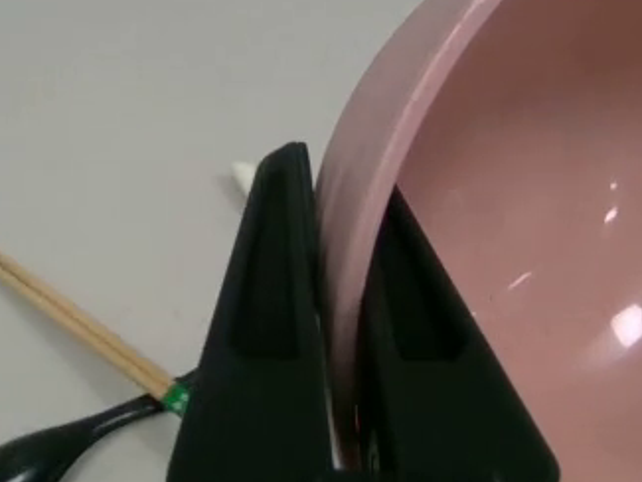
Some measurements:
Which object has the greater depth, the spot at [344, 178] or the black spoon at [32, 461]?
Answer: black spoon at [32, 461]
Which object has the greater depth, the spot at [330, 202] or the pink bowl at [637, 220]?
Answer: pink bowl at [637, 220]
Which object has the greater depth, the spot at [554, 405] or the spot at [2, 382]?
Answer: spot at [2, 382]
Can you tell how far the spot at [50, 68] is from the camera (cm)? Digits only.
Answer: 53
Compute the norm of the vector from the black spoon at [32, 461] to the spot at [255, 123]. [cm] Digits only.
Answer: 31
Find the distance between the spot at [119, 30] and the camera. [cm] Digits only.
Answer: 58
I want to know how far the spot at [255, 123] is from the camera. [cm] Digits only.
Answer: 52
